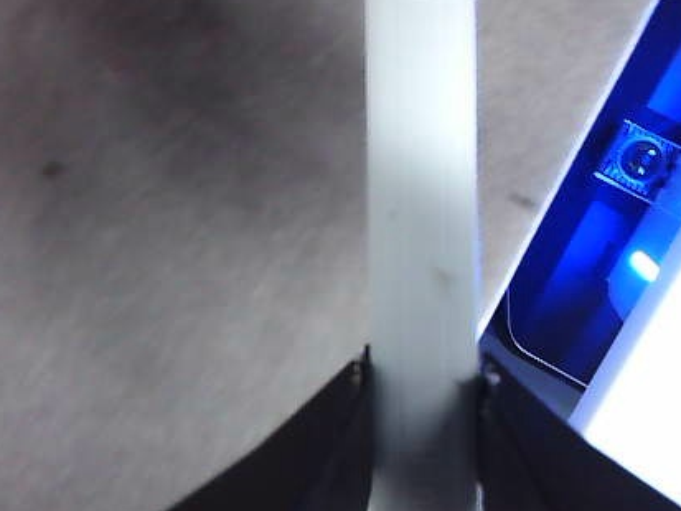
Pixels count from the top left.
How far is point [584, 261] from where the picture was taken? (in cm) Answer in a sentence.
Point [584, 261] lies at roughly 89.0 cm from the camera.
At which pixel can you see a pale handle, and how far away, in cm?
[419, 160], 11.2 cm
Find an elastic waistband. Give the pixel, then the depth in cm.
The camera can't see the elastic waistband from here.
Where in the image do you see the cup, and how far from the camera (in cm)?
I can't find the cup in this picture.
